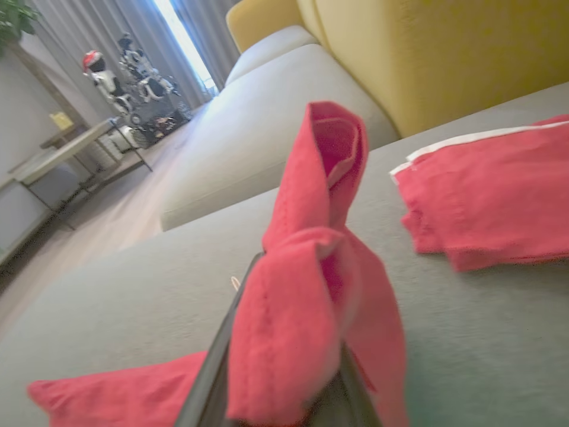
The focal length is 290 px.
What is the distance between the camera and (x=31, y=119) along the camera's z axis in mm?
2699

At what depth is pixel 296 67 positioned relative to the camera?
42.75 inches

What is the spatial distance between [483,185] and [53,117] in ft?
11.382

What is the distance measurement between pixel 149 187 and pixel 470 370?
216.8 cm

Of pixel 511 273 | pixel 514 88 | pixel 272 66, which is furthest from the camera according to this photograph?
pixel 272 66

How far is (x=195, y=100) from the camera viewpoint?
11.800 feet

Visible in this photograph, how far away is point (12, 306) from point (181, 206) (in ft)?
5.494

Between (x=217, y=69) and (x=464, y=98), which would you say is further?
(x=217, y=69)

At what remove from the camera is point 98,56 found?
310.7cm

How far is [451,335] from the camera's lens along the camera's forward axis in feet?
0.568

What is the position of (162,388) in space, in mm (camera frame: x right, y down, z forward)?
(-85, 122, 191)

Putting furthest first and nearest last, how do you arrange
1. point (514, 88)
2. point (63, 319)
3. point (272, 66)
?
point (272, 66) → point (514, 88) → point (63, 319)

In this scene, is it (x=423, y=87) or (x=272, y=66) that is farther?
(x=272, y=66)

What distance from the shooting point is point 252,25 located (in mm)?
2515

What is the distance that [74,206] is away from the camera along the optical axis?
261.8cm

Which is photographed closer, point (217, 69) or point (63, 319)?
point (63, 319)

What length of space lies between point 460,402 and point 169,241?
40.7cm

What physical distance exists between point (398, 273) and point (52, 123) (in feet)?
12.265

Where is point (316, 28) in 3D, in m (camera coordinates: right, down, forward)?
(0.162, -0.930, 1.542)

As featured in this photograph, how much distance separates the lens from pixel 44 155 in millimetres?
2352

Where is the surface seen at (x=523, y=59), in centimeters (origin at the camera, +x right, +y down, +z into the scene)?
(34.8, -22.6, 43.8)

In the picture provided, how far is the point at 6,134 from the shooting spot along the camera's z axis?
2.426 meters

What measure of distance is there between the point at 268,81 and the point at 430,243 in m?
1.016
